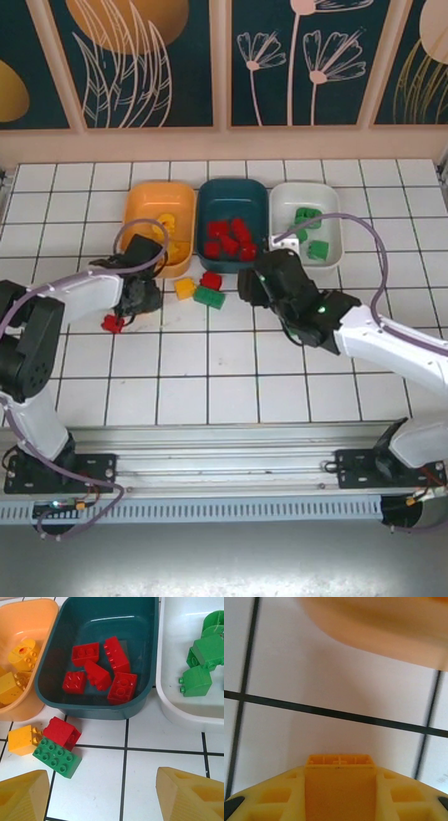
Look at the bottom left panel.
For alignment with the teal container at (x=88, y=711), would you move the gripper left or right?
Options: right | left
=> left
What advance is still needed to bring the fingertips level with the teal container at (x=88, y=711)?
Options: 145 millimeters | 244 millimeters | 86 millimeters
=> 145 millimeters
